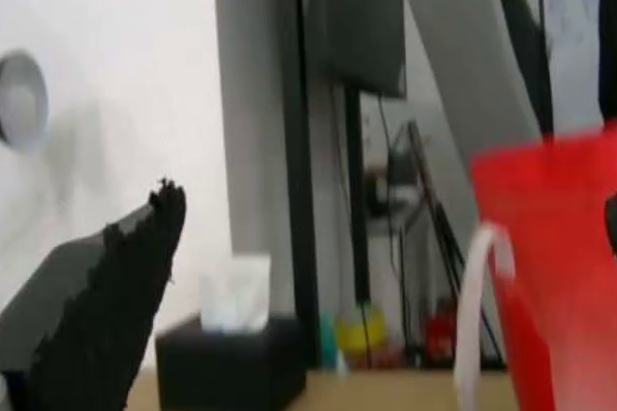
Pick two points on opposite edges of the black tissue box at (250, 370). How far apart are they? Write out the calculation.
Physical span ≈ 22.7 cm
Edges: (157, 370), (305, 370)
Span in the image = 305 - 157 = 148 px
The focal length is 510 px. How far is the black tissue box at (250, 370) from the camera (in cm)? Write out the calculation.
Depth = focal length · physical span / span in the image = 510 · 22.7 / 148 = 78.2 cm
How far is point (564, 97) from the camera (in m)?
2.59
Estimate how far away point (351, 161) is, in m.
1.50
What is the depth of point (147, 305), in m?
0.10
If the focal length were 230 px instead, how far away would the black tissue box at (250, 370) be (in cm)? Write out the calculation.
Depth = focal length · physical span / span in the image = 230 · 22.7 / 148 = 35.3 cm
